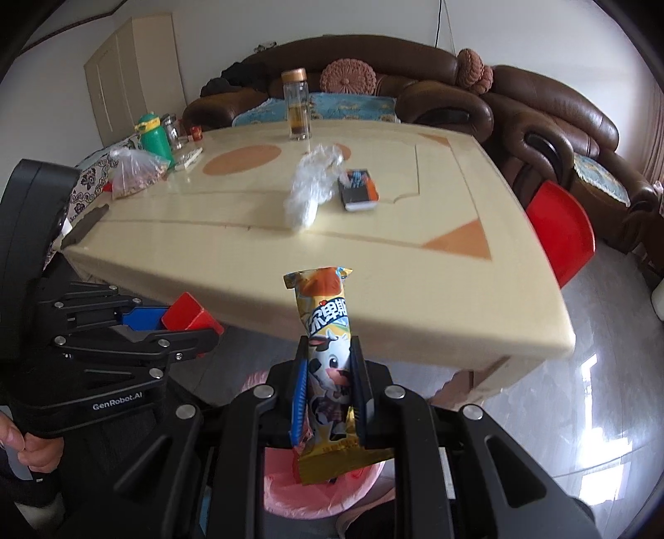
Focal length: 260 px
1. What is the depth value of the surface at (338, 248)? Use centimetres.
It's 31.2 cm away.
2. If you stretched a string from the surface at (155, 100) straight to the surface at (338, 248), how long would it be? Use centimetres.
Close to 280.3 cm.
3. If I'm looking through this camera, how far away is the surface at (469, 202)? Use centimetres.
It's roughly 37.8 cm from the lens.
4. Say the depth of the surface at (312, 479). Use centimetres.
8.5 cm or so.
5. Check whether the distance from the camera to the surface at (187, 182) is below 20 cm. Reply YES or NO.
NO
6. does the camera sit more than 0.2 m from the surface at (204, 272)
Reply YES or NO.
YES
